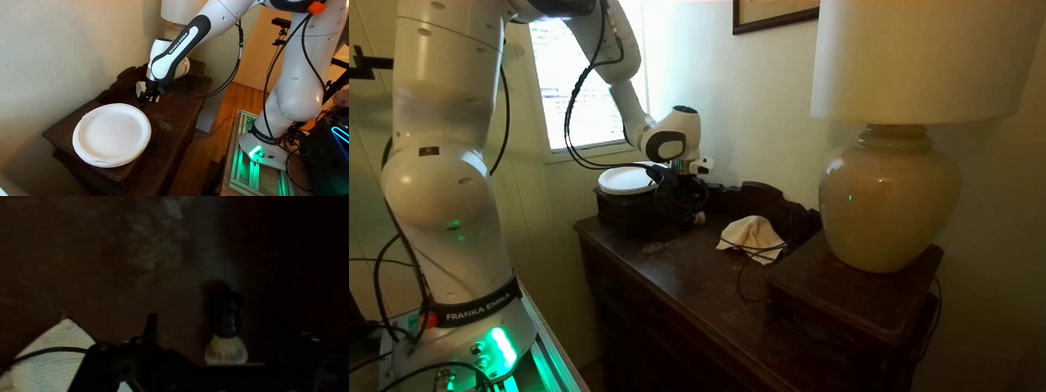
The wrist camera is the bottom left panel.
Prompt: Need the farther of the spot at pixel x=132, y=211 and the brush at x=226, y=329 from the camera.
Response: The brush at x=226, y=329

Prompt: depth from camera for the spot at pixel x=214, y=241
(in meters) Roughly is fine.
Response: Roughly 0.22 meters

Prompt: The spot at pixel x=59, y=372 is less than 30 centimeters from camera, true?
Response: Yes

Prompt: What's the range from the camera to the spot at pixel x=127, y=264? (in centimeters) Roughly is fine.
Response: Roughly 21 centimeters

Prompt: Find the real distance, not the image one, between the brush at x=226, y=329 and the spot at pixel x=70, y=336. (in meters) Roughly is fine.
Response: Roughly 0.18 meters

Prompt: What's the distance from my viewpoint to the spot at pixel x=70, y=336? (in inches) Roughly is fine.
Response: Roughly 9 inches

